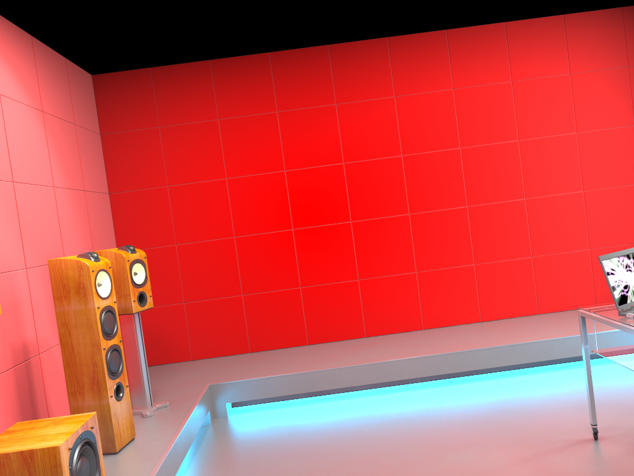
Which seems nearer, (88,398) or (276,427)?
(88,398)

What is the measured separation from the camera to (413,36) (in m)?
4.62

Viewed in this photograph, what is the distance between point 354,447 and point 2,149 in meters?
2.59

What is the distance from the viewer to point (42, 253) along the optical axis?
11.0 ft

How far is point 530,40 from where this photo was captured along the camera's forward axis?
463 centimetres

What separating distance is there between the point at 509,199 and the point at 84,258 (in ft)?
11.2

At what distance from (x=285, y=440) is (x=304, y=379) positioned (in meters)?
0.60

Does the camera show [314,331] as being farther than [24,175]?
Yes

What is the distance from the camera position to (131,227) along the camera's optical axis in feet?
15.2

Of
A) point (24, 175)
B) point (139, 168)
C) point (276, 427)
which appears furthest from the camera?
point (139, 168)

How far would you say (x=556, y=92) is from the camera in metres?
4.65

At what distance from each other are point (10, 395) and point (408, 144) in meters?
3.39

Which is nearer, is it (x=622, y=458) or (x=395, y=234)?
(x=622, y=458)

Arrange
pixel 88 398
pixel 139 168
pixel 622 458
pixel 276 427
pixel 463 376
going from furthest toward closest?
pixel 139 168
pixel 463 376
pixel 276 427
pixel 88 398
pixel 622 458

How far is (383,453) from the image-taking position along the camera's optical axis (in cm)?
300

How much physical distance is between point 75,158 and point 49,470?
2584mm

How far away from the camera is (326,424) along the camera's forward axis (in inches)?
139

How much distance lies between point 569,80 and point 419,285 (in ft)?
7.04

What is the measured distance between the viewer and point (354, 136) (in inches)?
183

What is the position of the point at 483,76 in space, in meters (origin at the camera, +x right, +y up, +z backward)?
(1.40, 1.36, -4.64)

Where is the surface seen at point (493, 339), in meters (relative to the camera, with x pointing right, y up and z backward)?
(1.32, -0.76, -4.11)

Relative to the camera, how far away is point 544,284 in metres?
4.71

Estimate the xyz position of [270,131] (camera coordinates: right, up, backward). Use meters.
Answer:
(-0.39, 0.90, -4.63)
